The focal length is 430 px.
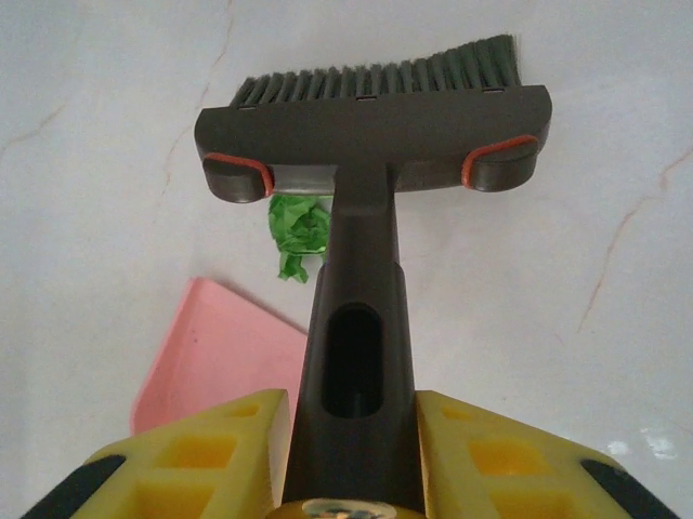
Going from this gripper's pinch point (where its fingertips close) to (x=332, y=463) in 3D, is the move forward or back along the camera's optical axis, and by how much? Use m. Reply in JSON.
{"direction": "back", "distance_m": 0.021}

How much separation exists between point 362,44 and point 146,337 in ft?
0.795

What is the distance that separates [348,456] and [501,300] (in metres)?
0.177

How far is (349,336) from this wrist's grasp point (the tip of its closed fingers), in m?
0.016

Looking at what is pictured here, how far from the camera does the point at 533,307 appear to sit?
22.4 centimetres

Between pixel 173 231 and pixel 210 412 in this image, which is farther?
pixel 173 231

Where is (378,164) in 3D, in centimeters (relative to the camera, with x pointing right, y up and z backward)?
(1.2, 3.3, -14.8)

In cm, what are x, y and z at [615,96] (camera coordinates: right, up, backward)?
(13.2, 7.9, -20.5)

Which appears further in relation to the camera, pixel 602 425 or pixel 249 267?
pixel 249 267

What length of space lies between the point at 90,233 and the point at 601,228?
0.331m

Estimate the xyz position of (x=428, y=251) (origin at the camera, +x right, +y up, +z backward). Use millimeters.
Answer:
(47, 5, -239)

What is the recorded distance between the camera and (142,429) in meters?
0.309

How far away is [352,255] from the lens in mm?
115

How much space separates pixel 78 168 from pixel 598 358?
0.358 metres

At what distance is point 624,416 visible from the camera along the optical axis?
0.215m

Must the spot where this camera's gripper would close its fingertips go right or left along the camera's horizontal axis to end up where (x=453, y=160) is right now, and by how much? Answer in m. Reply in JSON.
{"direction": "right", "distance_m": 0.037}

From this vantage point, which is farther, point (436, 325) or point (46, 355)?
point (46, 355)

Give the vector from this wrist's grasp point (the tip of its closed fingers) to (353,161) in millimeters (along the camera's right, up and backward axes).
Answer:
(2, 68, -57)

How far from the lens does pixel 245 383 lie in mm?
281

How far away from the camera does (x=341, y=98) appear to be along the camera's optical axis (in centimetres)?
17.3

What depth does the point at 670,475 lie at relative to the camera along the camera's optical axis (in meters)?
0.211

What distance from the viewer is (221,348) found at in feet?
0.934

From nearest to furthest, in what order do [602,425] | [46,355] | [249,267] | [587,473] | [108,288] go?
1. [587,473]
2. [602,425]
3. [249,267]
4. [108,288]
5. [46,355]

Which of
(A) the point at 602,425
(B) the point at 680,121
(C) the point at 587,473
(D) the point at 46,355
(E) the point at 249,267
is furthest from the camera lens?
(D) the point at 46,355

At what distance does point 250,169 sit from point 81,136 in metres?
0.223

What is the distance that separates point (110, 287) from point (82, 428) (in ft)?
0.390

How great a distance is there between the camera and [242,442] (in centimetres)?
6.9
